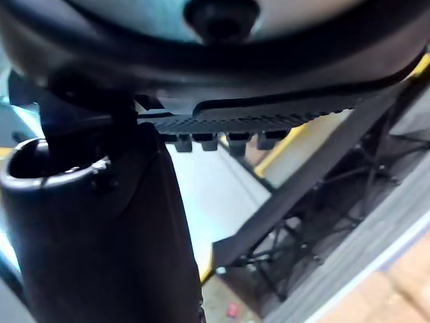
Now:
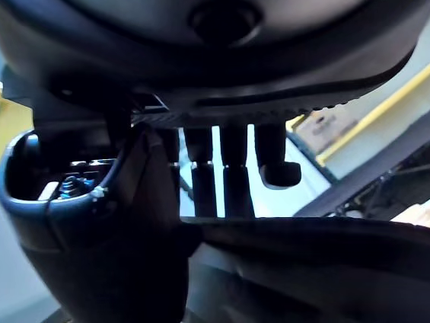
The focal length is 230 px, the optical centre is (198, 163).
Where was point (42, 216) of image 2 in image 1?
on the gripper
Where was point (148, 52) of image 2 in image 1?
on the gripper
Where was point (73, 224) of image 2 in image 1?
on the gripper
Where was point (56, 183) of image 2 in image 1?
moved
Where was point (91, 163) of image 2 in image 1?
moved
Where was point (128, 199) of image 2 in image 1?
on the gripper
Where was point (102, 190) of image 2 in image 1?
moved
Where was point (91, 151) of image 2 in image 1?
moved
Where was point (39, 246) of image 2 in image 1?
on the gripper
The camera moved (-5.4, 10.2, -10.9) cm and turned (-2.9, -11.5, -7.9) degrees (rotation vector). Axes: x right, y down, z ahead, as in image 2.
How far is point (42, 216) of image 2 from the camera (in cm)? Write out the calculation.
Match in image 1: it moves with the camera, so can't triangulate
Depth ≈ 5.1 cm
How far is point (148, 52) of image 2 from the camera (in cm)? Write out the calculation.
Match in image 1: it moves with the camera, so can't triangulate
Depth ≈ 5.3 cm
